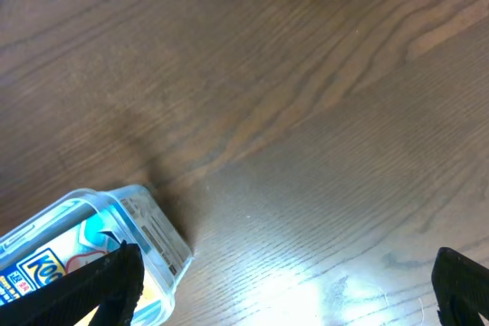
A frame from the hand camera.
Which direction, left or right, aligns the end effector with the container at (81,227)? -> left
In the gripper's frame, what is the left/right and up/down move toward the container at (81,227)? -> 8.5 inches left / 4.7 inches down
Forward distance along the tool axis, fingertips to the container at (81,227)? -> 6.9 inches
